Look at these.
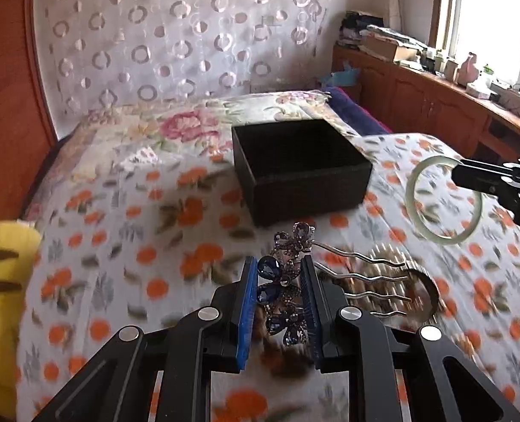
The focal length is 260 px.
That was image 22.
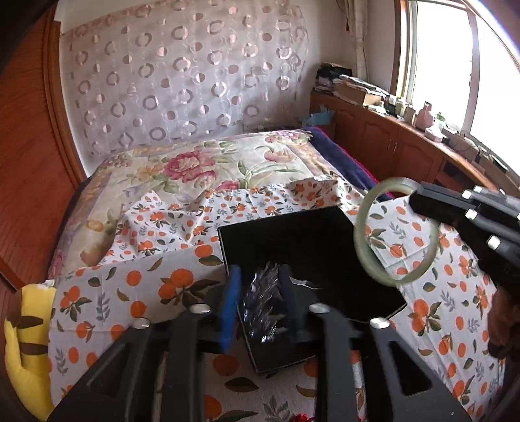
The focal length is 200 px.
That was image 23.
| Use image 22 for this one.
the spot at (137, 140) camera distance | 98.3 cm |
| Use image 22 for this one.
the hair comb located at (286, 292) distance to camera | 12.1 cm |
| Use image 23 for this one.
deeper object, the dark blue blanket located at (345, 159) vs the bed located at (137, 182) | the dark blue blanket |
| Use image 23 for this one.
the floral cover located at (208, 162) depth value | 93.0 cm |
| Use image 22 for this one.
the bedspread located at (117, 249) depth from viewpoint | 24.3 cm |
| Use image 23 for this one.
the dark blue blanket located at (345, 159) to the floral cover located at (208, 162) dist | 71.9 cm |
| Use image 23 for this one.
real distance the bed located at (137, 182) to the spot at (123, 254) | 53.0 cm |
